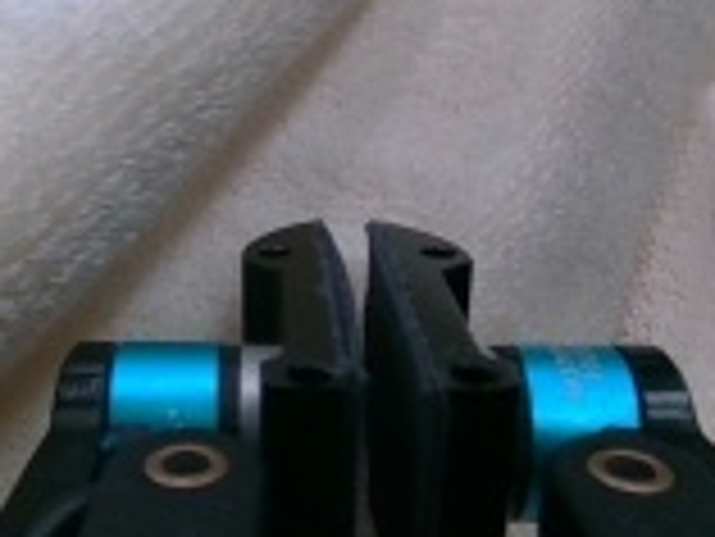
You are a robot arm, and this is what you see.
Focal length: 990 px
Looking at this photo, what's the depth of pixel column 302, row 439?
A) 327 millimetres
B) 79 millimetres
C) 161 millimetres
B)
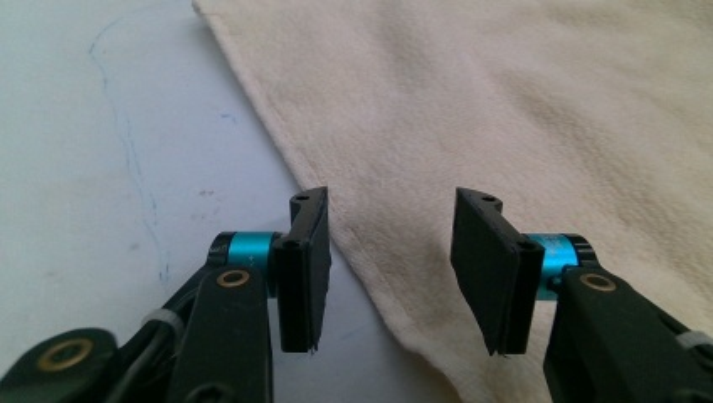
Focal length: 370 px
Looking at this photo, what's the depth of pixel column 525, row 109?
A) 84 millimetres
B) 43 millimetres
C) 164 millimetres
C)
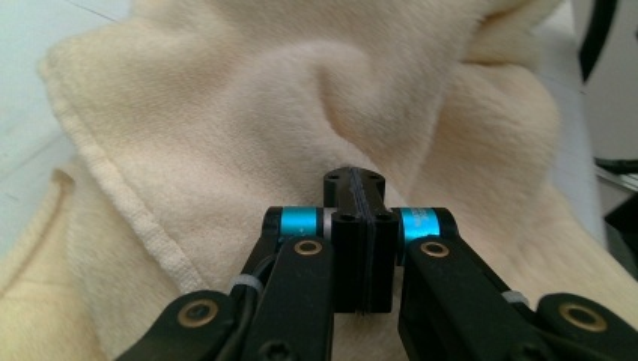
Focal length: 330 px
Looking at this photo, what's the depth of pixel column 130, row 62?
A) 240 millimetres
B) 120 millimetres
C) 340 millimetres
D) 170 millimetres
B)
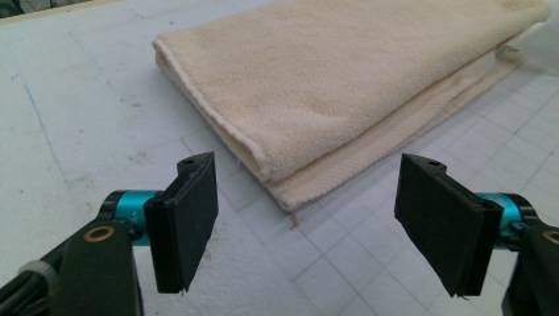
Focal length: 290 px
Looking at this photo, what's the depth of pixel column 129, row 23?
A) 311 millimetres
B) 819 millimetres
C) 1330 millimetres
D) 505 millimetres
A)
